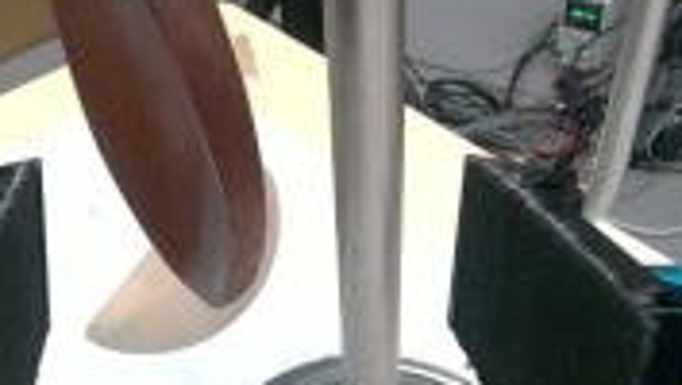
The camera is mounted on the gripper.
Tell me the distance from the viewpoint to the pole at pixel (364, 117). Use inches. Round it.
8

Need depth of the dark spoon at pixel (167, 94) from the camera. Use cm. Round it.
15

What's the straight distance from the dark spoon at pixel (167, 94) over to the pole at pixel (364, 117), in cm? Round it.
8

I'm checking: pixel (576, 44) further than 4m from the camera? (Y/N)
N

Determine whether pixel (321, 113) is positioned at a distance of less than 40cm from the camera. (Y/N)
N

